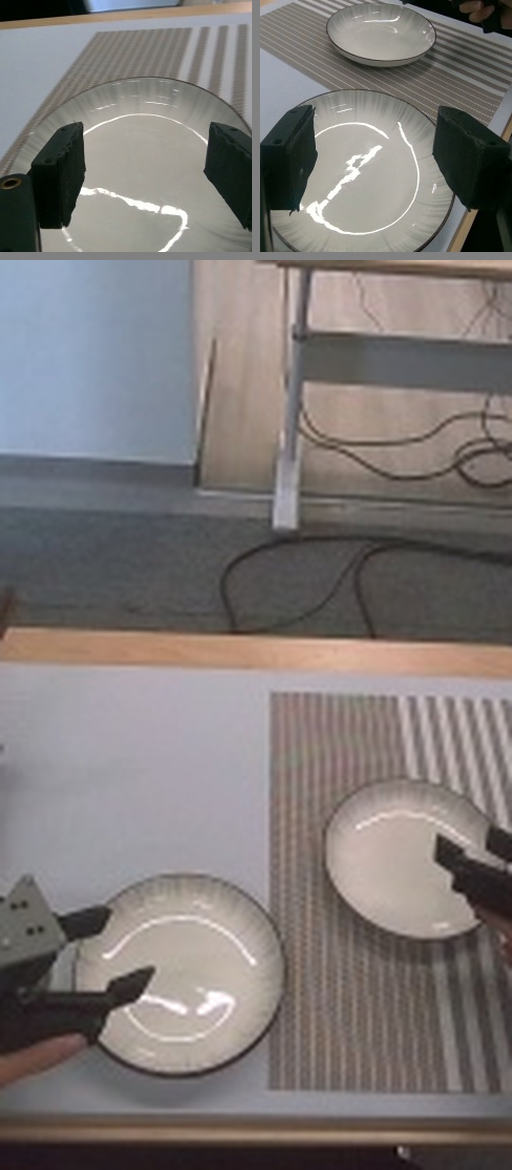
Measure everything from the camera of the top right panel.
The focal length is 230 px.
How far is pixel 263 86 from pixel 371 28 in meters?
0.229

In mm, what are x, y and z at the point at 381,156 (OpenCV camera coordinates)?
(-6, 34, 249)

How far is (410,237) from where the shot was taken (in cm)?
18.7

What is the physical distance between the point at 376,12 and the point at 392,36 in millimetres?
59

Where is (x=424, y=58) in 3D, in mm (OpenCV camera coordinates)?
(62, -113, 387)

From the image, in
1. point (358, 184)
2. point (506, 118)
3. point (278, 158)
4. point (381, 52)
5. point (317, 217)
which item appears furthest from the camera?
point (381, 52)

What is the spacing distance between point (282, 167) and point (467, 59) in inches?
15.20

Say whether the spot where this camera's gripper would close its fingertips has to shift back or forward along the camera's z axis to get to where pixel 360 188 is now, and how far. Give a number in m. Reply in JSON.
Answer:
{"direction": "forward", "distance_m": 0.110}

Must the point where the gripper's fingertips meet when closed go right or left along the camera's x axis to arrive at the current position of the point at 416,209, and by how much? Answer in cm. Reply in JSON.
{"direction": "right", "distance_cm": 3.1}

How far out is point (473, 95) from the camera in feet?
1.126

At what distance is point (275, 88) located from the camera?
0.306 m

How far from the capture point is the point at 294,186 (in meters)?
0.079

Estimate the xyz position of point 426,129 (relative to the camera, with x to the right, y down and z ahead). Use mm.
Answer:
(42, 4, 251)

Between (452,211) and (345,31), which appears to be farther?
(345,31)

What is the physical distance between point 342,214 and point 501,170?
0.162 meters

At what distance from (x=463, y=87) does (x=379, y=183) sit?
0.207 metres

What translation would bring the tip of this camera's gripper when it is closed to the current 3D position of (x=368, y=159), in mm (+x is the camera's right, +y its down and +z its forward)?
(-16, 29, 131)

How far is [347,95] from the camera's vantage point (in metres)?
0.264

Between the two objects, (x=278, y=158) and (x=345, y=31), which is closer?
(x=278, y=158)

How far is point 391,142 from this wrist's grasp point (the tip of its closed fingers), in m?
0.147

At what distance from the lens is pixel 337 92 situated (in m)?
0.259

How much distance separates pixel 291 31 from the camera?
399 mm

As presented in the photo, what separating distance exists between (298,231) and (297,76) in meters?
0.229

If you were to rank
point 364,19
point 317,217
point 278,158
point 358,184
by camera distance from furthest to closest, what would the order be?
point 364,19 → point 358,184 → point 317,217 → point 278,158

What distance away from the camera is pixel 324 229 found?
190 mm

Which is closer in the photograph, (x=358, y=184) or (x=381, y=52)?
(x=358, y=184)

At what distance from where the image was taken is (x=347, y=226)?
0.198m
